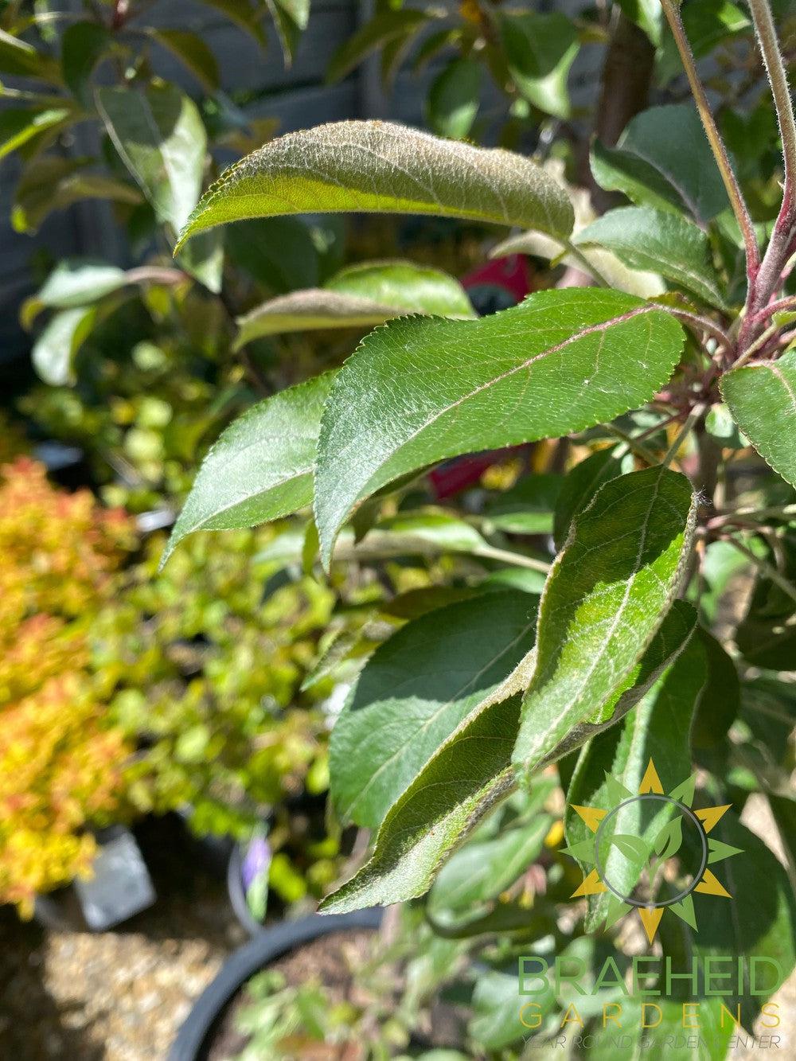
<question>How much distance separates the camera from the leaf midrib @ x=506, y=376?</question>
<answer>24.1 centimetres</answer>
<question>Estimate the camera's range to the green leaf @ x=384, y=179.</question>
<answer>26.9 centimetres</answer>
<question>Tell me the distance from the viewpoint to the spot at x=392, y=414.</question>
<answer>23.4 centimetres</answer>
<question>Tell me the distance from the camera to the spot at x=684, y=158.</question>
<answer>35.5 centimetres</answer>
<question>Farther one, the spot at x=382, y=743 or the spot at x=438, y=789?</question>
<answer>the spot at x=382, y=743</answer>
